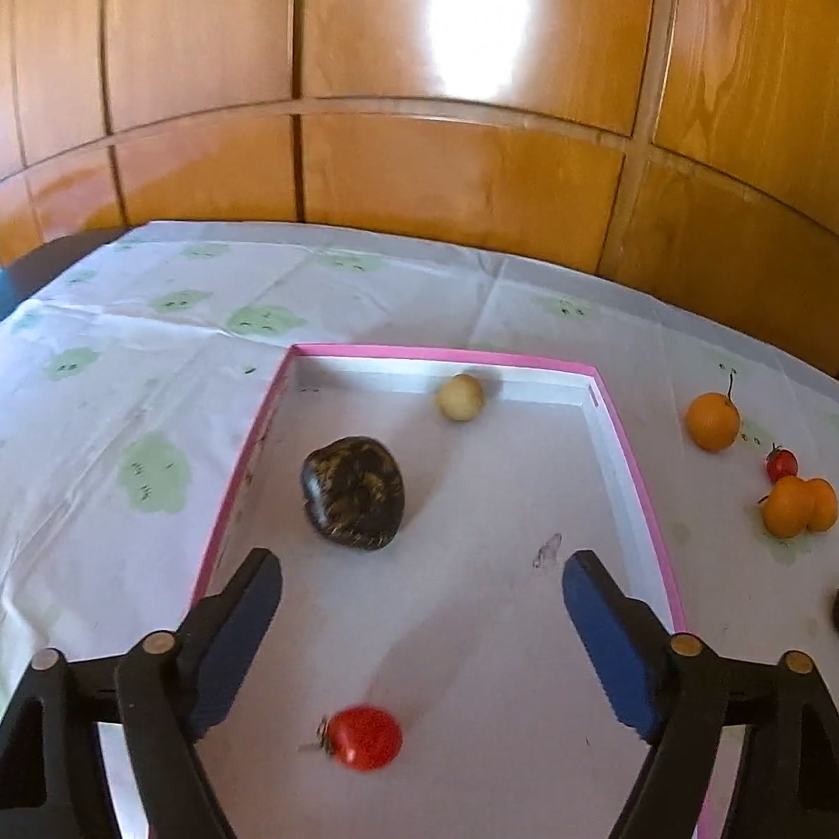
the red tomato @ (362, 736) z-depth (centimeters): 11.3
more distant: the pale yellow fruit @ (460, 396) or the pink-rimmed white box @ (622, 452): pale yellow fruit
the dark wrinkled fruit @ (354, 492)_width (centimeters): 4.3
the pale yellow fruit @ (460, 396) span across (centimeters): 2.7
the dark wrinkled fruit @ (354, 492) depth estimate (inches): 6.9
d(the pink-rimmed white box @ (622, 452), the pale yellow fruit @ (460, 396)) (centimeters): 9.2
